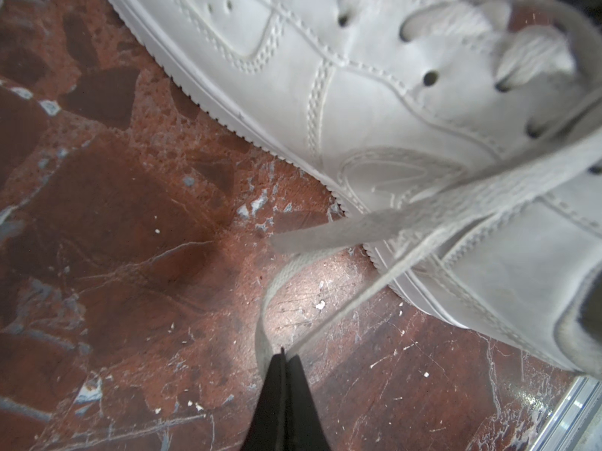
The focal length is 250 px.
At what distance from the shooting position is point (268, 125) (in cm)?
9.7

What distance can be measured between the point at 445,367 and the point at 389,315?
3.14 inches

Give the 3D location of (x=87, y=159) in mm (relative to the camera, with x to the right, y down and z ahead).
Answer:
(-94, -27, 105)

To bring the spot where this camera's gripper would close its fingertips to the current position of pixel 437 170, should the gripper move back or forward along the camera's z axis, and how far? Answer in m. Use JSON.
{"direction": "back", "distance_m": 0.020}

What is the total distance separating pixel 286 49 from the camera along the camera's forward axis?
0.238 ft

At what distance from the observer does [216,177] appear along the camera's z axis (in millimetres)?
127

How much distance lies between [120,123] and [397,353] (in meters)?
0.21

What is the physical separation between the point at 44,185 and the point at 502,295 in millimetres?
177

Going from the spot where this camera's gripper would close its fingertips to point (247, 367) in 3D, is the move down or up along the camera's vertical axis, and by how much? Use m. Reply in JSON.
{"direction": "down", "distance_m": 0.026}

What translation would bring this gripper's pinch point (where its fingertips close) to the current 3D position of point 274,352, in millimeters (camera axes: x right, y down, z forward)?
(-10, 20, 57)

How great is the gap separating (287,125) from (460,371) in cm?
24.1

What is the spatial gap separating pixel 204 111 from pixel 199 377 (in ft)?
0.43

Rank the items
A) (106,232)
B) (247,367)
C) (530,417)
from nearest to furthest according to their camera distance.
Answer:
(106,232) < (247,367) < (530,417)

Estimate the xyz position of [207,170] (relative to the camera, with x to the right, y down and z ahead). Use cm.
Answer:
(-4.7, -2.6, 12.5)

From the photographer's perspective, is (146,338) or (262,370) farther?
(262,370)

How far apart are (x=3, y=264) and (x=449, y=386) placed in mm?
294

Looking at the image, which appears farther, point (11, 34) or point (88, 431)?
point (88, 431)

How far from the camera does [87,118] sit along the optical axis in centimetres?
10.3

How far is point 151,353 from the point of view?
12.4 cm

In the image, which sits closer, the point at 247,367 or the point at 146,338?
the point at 146,338

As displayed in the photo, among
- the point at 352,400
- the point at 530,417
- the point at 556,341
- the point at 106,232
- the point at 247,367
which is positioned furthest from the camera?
the point at 530,417

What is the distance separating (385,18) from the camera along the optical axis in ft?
0.21

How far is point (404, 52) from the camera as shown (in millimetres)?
65

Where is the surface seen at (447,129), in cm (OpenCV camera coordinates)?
(3.7, -2.3, 6.7)

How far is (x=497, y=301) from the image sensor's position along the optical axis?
0.09 meters

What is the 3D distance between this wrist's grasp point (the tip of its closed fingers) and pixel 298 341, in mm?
61

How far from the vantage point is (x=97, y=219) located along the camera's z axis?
109 millimetres
